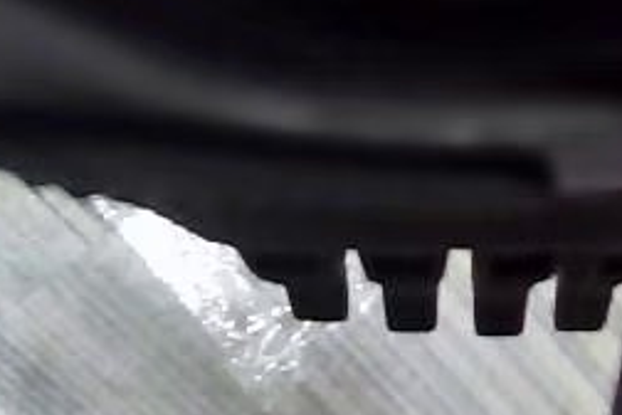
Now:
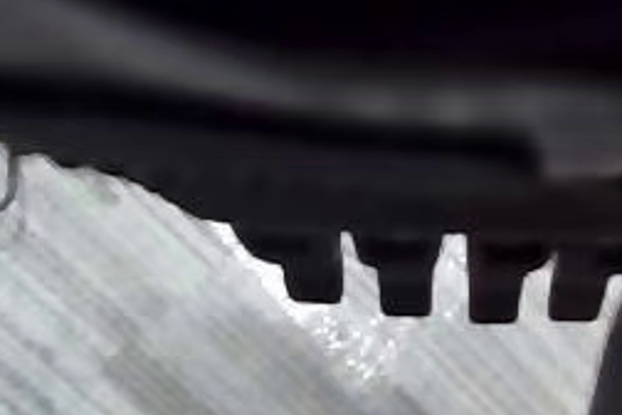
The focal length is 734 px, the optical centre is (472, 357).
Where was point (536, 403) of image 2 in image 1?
[455, 403]
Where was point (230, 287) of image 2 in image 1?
[111, 268]
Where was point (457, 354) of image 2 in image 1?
[371, 350]
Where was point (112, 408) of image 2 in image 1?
out of view
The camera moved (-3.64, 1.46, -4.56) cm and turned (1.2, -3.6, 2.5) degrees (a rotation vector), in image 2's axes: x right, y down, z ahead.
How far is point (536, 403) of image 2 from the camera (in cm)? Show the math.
Same point in image 1: (455, 403)
Lens distortion: small
Corrected for the turn = (455, 403) rotated by (-1.2, 3.6, -2.5) degrees = (503, 418)
Parallax in x = 503 − 536 = -33 px
Pixels from centre = 503 − 472 = 31 px
Depth = (focal length × move right − pixels from centre × move ahead) / parallax = (734 × (-3.64) − 31 × (-4.56)) / (-33) = (-2671.76 − (-141.36)) / (-33) = -2530.4 / (-33) = 76.7 cm
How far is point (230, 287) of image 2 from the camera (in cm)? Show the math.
Same point in image 1: (111, 268)
Lens distortion: small
Corrected for the turn = (111, 268) rotated by (-1.2, 3.6, -2.5) degrees = (164, 300)
Parallax in x = 164 − 230 = -66 px
Pixels from centre = 164 − 472 = -308 px
Depth = (focal length × move right − pixels from centre × move ahead) / parallax = (734 × (-3.64) − (-308) × (-4.56)) / (-66) = (-2671.76 − 1404.48) / (-66) = -4076.24 / (-66) = 61.8 cm
